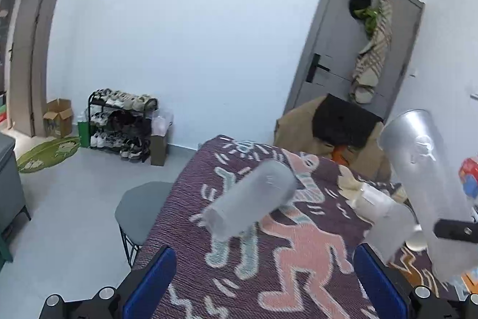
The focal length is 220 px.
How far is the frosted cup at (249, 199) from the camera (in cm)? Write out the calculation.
Actual size ≈ 7.1 cm
Edges: (236, 183), (263, 217)
Size in the image = √((263 - 236)² + (217 - 183)²) = 43 px
Depth = focal length · actual size / size in the image = 220 · 7.1 / 43 = 36.3 cm
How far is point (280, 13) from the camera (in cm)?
130.2
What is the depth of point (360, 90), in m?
1.491
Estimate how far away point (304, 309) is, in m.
0.248
